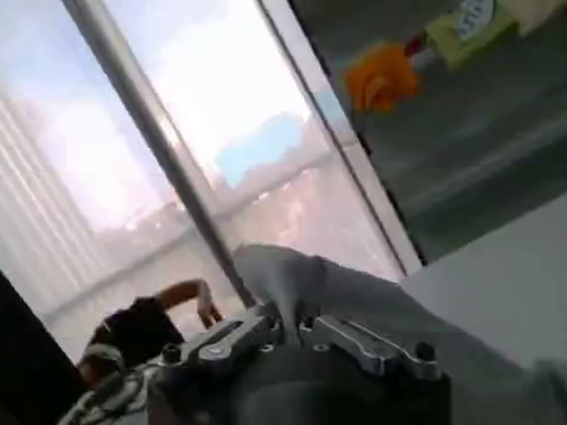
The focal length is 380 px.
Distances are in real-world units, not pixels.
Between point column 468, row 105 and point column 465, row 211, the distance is 39 centimeters.
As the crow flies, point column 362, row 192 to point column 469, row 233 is 43 centimeters.
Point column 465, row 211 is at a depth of 147 centimeters.
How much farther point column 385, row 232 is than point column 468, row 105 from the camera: 27 centimeters.
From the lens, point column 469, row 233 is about 149 centimeters away.
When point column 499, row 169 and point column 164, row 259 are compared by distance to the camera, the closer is point column 499, row 169.
